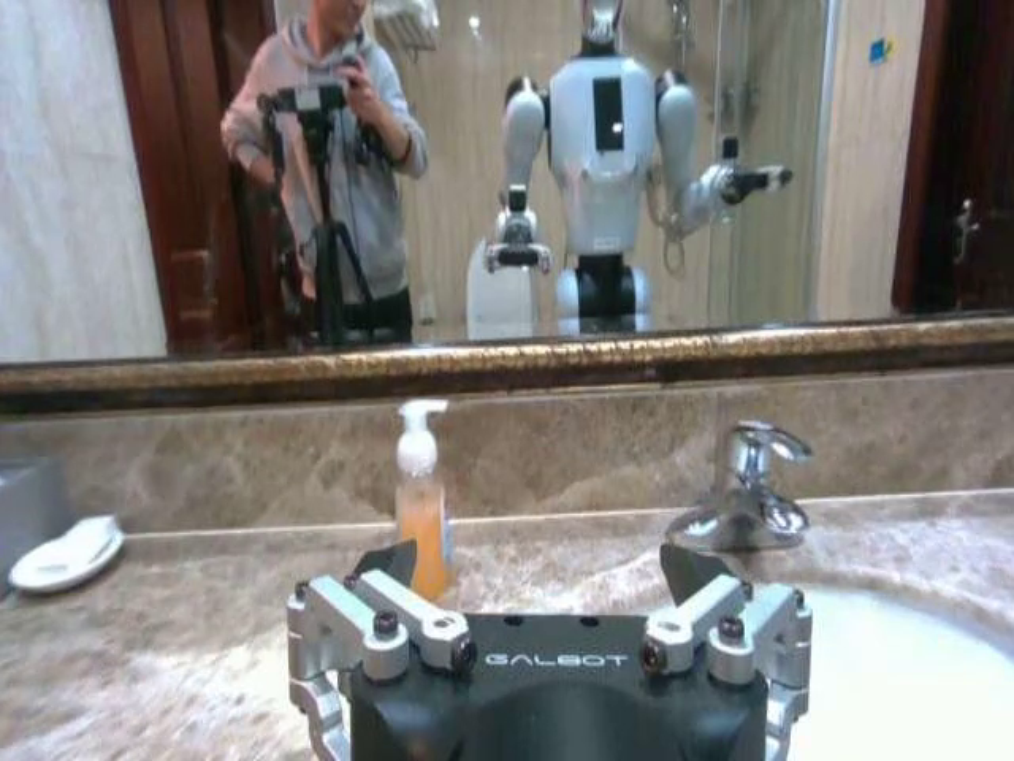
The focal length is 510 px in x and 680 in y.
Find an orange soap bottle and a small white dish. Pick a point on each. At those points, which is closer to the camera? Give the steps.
Orange soap bottle: at (420, 514), depth ≈ 42.7 cm
Small white dish: at (60, 563), depth ≈ 47.0 cm
Comparison: 42.7 < 47.0
Closer to the camera: orange soap bottle
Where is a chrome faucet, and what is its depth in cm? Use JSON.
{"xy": [740, 519], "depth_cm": 44.7}
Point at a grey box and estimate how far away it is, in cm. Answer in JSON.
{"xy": [37, 514], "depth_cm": 49.9}
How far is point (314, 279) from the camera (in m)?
1.298
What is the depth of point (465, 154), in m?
2.314
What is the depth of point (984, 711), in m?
0.354
